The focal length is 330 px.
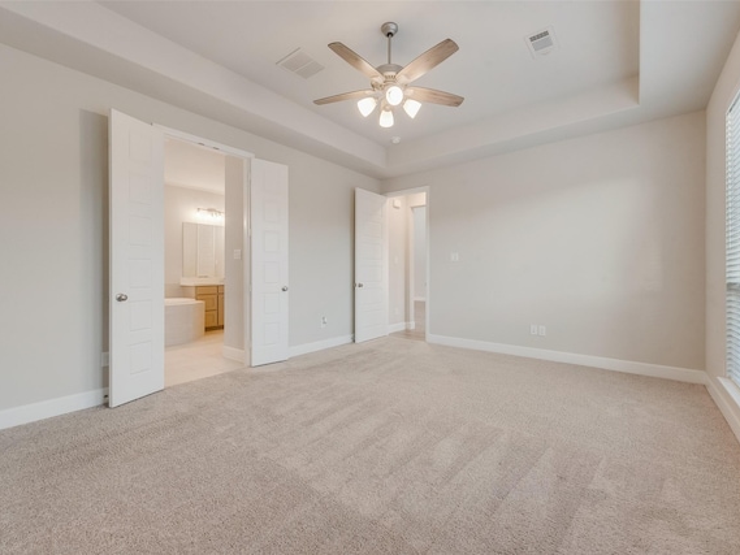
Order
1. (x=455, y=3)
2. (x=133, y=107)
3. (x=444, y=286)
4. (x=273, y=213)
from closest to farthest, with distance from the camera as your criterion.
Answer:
(x=455, y=3) → (x=133, y=107) → (x=273, y=213) → (x=444, y=286)

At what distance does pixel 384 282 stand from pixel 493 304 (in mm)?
1903

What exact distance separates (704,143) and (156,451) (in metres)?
5.45

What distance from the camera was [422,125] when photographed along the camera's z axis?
4.41 m

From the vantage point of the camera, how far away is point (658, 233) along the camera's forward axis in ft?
11.7

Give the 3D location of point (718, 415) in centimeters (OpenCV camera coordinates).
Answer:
(270, 107, 257)

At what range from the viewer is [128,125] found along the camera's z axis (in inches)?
112

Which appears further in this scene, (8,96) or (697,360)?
(697,360)

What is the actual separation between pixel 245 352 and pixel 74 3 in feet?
11.0

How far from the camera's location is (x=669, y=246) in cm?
350

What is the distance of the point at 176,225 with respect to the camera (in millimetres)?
6862

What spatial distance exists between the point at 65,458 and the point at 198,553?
135 centimetres

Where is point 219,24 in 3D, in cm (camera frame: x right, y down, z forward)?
(-120, -200, 260)

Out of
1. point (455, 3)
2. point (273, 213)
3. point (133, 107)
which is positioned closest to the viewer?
point (455, 3)

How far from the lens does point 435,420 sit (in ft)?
8.22

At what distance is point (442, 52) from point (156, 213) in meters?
2.78

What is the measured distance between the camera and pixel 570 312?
4094 mm

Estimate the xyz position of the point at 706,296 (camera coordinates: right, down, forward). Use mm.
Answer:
(3345, 196, 3293)

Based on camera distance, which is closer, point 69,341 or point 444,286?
point 69,341

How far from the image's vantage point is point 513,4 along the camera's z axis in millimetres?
2392

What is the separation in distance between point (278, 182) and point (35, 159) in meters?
2.20

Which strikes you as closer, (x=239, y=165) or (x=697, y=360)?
(x=697, y=360)

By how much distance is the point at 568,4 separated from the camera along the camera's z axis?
7.84 ft
